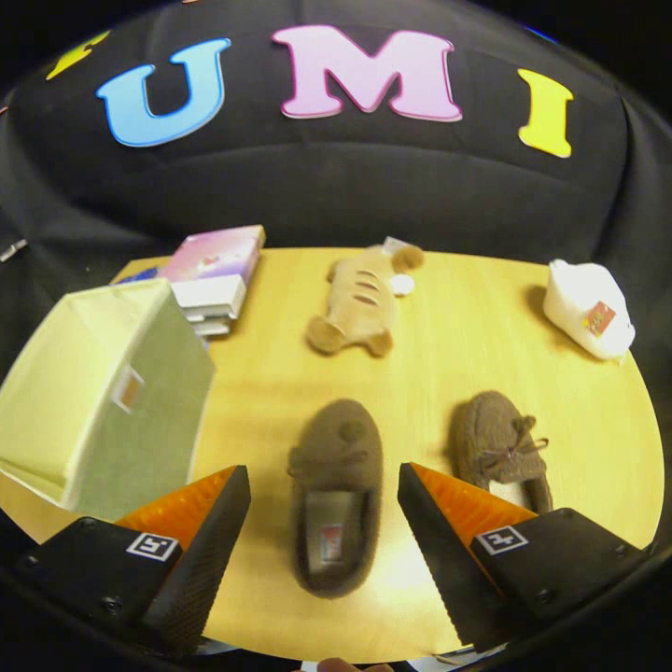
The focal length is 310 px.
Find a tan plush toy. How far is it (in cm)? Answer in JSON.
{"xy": [364, 300], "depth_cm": 40.7}
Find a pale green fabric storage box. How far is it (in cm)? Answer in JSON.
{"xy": [102, 402], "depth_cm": 19.3}
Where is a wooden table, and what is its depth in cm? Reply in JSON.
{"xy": [468, 317], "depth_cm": 45.6}
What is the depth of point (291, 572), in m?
0.230
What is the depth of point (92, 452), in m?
0.171
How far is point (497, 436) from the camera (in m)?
0.266
